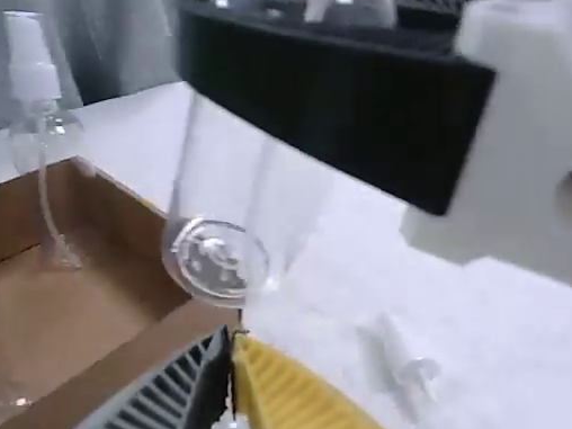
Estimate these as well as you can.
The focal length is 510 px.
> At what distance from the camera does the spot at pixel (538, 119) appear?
7.0 centimetres
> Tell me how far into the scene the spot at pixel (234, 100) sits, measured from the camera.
9.3 centimetres
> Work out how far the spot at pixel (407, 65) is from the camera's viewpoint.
7.4 centimetres
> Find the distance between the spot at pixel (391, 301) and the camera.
29.8 centimetres
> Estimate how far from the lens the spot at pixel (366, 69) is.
7.7 centimetres
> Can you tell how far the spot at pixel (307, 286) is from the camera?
31.0 centimetres
